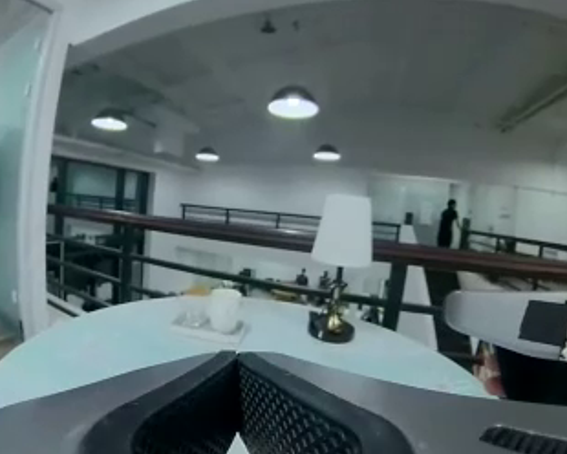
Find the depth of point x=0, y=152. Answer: approximately 1.27 metres
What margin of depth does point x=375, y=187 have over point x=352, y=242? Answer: approximately 5.74 metres
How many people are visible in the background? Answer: Just one
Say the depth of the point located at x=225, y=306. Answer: approximately 0.62 metres
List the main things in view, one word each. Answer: Table, lamp, cup, railing, lights, person
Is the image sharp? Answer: No, it looks soft and a little blurry.
